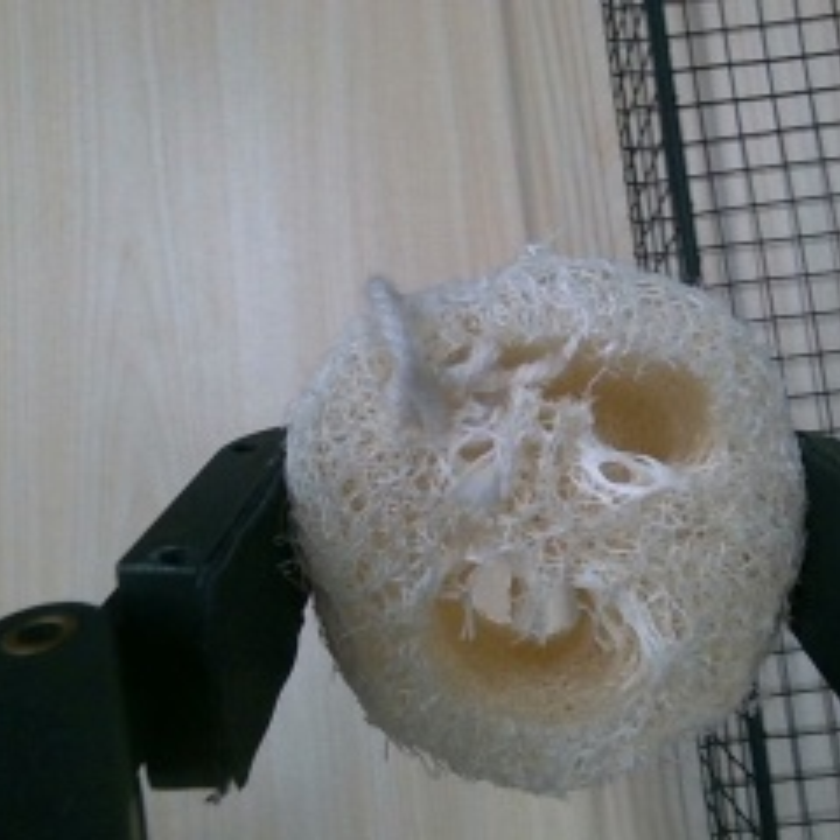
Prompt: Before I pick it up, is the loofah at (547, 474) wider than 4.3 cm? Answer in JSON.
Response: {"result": true}

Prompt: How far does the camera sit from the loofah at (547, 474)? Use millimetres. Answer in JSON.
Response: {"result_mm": 78}

